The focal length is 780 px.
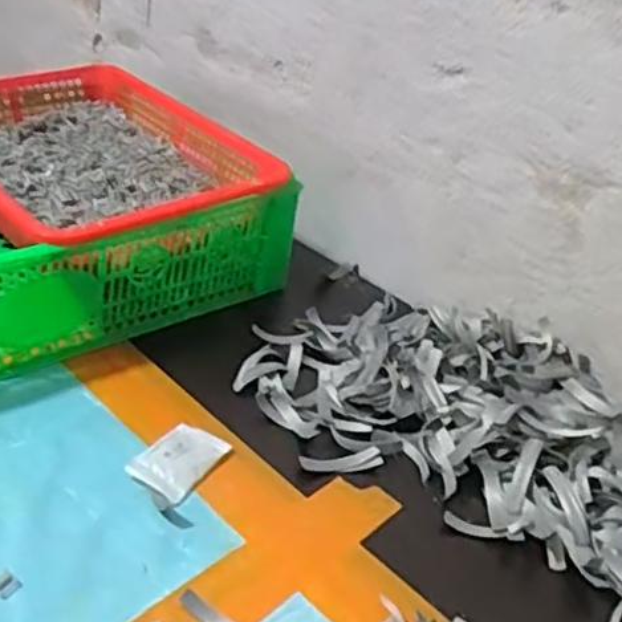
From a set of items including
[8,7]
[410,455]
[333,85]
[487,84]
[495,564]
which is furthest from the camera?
[8,7]

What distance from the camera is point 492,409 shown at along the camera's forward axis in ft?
1.806

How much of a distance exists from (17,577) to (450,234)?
17.42 inches

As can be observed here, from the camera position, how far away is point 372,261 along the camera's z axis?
2.456 ft

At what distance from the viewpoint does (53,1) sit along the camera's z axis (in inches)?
36.68

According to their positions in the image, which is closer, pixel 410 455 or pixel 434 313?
pixel 410 455

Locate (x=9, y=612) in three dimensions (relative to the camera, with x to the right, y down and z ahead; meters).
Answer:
(-0.153, 0.154, 0.384)

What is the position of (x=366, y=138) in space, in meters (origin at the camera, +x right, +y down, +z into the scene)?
(0.047, -0.150, 0.695)

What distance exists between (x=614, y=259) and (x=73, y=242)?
38.2 centimetres

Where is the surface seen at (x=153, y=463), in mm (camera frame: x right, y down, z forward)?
(-97, 94, 475)

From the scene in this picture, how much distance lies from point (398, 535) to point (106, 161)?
1.382ft

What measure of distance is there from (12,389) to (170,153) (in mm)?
277

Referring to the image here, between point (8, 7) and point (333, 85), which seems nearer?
point (333, 85)

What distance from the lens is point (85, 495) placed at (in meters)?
0.450

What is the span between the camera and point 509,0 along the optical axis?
1.907 ft

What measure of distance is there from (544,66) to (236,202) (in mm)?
241

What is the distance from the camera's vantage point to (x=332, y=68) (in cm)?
70.0

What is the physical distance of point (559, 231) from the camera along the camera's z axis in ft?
2.012

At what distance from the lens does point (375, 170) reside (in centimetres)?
70.6

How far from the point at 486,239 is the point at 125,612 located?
1.367 ft

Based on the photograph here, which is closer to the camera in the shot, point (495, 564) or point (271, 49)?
point (495, 564)

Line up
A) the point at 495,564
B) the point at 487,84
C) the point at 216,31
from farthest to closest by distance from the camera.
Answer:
the point at 216,31, the point at 487,84, the point at 495,564

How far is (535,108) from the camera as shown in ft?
1.956
